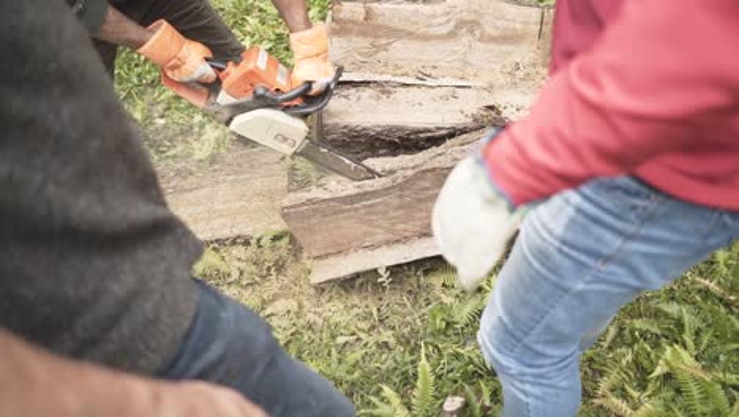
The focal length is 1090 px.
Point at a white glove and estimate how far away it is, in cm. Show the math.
Position in the image: (472, 221)
Edge pixels: (469, 157), (474, 288)
Apparent size = √((474 − 469)² + (288 − 157)²) = 131 px
Real size ≈ 24.1 cm
Distance = focal length × real size / apparent size = 1090 × 24.1 / 131 = 200.5 cm
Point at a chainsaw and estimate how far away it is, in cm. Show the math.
Position in the image: (270, 109)
Edge pixels: (163, 73), (379, 174)
Apparent size = √((379 − 163)² + (174 − 73)²) = 238 px
Real size ≈ 66.3 cm
Distance = focal length × real size / apparent size = 1090 × 66.3 / 238 = 303.6 cm
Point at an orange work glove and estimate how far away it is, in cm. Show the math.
Position in the image: (177, 54)
Edge pixels: (149, 29), (215, 78)
Apparent size = √((215 − 149)² + (78 − 29)²) = 82 px
Real size ≈ 22.7 cm
Distance = focal length × real size / apparent size = 1090 × 22.7 / 82 = 301.7 cm
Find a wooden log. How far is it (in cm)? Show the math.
Position in the image: (373, 212)
Edge pixels: (303, 250), (482, 133)
Apparent size = √((482 − 303)² + (250 − 133)²) = 214 px
Real size ≈ 60.2 cm
Distance = focal length × real size / apparent size = 1090 × 60.2 / 214 = 306.6 cm
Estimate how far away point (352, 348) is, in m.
3.061
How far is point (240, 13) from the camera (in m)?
4.226
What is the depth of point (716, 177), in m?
1.978
